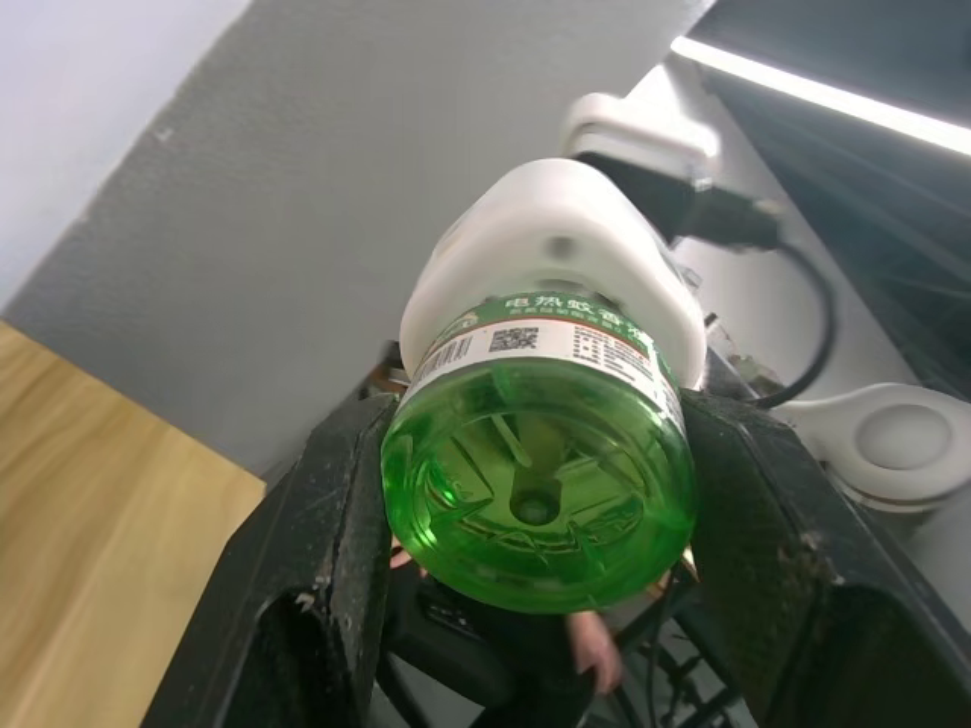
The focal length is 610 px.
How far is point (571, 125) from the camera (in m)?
0.180
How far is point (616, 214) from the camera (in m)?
0.115
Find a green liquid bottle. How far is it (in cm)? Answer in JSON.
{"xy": [537, 470], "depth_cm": 8.2}
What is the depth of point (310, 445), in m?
0.077
